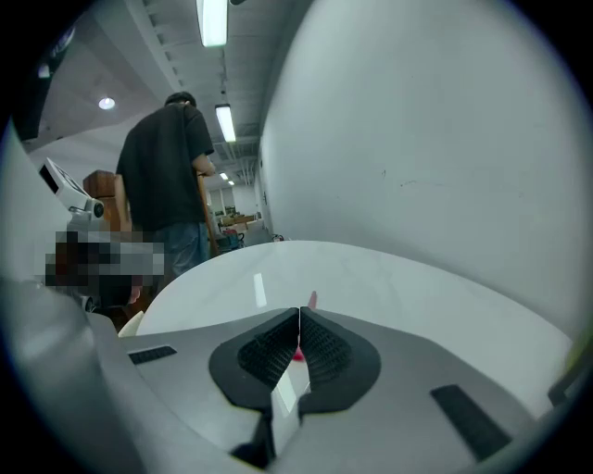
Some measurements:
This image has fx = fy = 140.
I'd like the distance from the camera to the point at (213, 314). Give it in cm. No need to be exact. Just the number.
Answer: 21
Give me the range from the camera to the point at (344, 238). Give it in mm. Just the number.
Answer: 605
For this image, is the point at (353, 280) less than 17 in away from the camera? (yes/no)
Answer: yes
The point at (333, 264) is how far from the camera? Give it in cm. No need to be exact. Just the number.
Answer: 34
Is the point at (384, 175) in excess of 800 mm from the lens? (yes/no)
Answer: no
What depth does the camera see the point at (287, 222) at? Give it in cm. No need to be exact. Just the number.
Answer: 161
